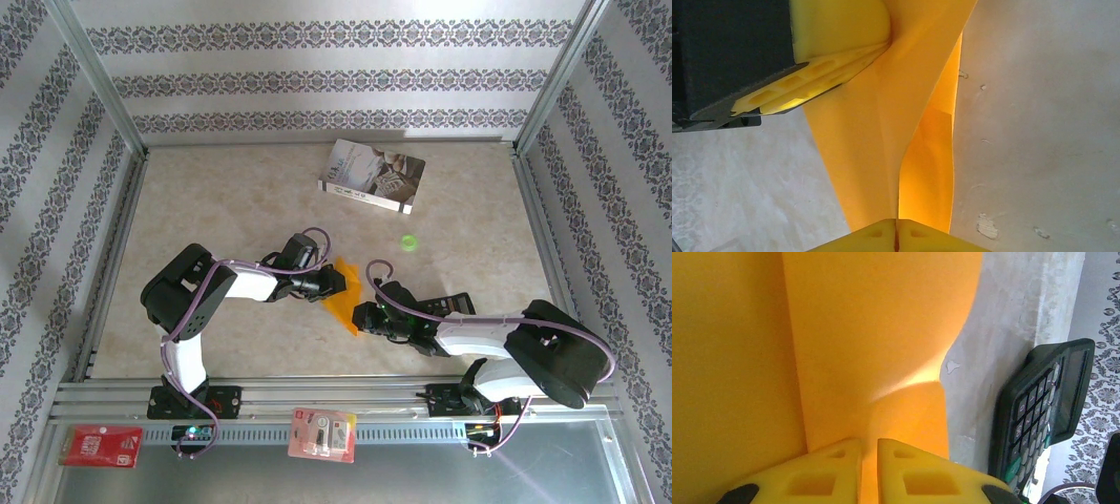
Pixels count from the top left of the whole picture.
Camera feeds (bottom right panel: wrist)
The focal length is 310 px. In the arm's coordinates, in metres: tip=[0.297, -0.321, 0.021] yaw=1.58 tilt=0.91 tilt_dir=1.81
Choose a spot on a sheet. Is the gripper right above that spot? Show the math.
Sheet: pixel (879, 293)
Going straight down, the gripper lands at: (866, 452)
Error right in the image: about 0.001 m
Error up in the image: about 0.048 m
Image right, in the arm's axes = (cos(yaw), sin(yaw)) = (cos(1.58), sin(1.58)) = (-0.009, 1.000)
Image up, in the arm's axes = (-sin(yaw), cos(yaw)) = (-1.000, -0.009)
Move = error right * image right + error up * image up = 0.001 * (-0.009, 1.000) + 0.048 * (-1.000, -0.009) = (-0.048, 0.001) m
Goal = tip + move = (0.297, -0.321) + (-0.048, 0.001) = (0.249, -0.320) m
Distance to move = sqrt((-0.048)^2 + 0.001^2) = 0.048 m
Lined up (within 0.02 m)? 0.048 >= 0.02, so no
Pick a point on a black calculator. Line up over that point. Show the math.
Black calculator: pixel (1042, 401)
Going straight down, the gripper lands at: (866, 452)
Error right in the image: about 0.213 m
Error up in the image: about -0.060 m (measured in the arm's xy plane; from this camera angle, the point appears above the landing spot)
Image right, in the arm's axes = (cos(yaw), sin(yaw)) = (cos(1.58), sin(1.58)) = (-0.009, 1.000)
Image up, in the arm's axes = (-sin(yaw), cos(yaw)) = (-1.000, -0.009)
Move = error right * image right + error up * image up = 0.213 * (-0.009, 1.000) + (-0.060) * (-1.000, -0.009) = (0.058, 0.214) m
Goal = tip + move = (0.297, -0.321) + (0.058, 0.214) = (0.355, -0.107) m
Distance to move = sqrt(0.058^2 + 0.214^2) = 0.222 m
Lined up before moving (within 0.02 m)? 0.222 >= 0.02, so no
